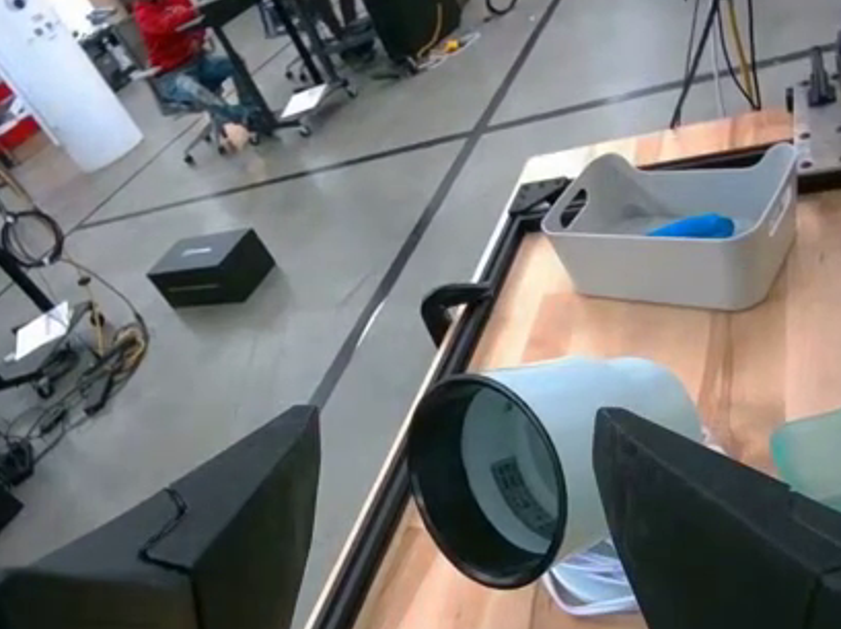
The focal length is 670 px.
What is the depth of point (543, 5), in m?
4.099
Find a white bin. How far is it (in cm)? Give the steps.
Pixel: (704, 272)
Edge pixels: (543, 227), (794, 227)
Size in the image = 794 - 543 = 251 px
Real size ~ 21.0 cm
Distance = focal length * real size / size in the image = 670 * 21.0 / 251 = 56.1 cm
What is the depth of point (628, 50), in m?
3.114
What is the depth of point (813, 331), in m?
0.503
